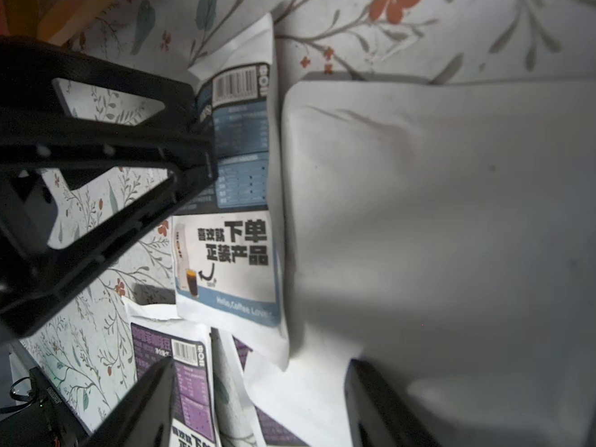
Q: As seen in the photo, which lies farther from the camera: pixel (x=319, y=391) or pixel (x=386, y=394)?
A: pixel (x=319, y=391)
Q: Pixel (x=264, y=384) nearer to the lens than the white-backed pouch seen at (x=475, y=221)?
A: no
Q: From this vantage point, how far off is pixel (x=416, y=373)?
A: 4.1 inches
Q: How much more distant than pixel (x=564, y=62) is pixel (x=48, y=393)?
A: 12.1 inches
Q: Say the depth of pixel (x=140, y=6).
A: 6.5 inches
